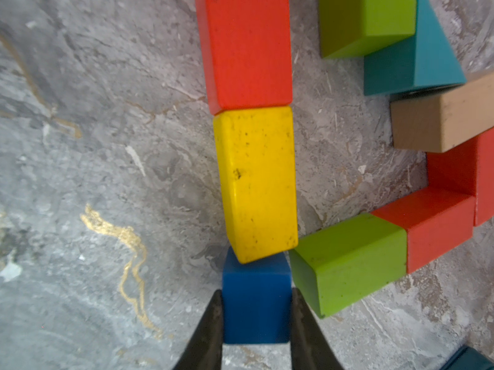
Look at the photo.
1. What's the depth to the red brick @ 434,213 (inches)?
approx. 5.0 inches
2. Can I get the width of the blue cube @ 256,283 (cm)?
approx. 2.9 centimetres
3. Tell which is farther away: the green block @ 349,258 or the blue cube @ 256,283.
the green block
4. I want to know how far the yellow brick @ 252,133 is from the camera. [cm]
approx. 7.9 centimetres
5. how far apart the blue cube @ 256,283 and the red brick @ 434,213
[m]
approx. 0.119 metres
